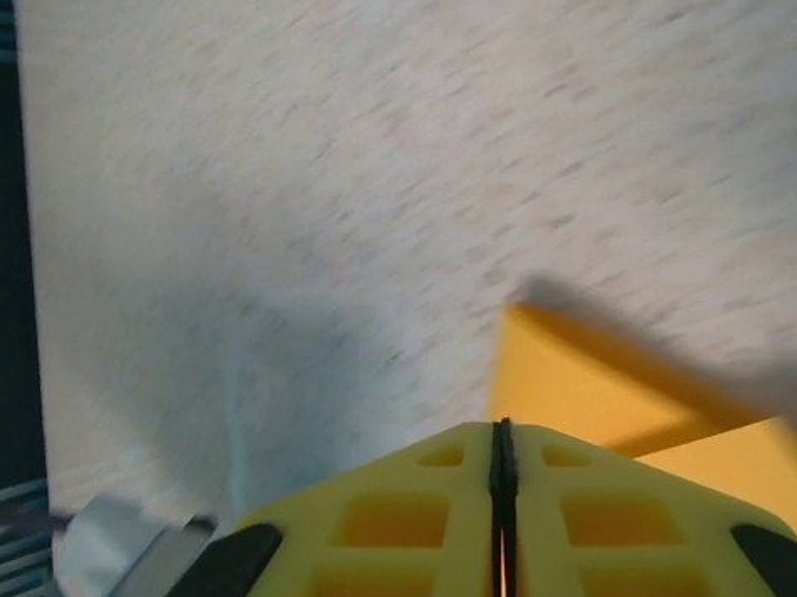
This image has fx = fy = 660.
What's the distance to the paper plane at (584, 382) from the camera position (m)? Along the camera's viewing axis, the paper plane is 0.155 meters out.
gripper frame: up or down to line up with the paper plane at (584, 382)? For pointing at the paper plane at (584, 382), the required vertical shift in the tool frame is down.
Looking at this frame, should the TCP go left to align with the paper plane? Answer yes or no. No
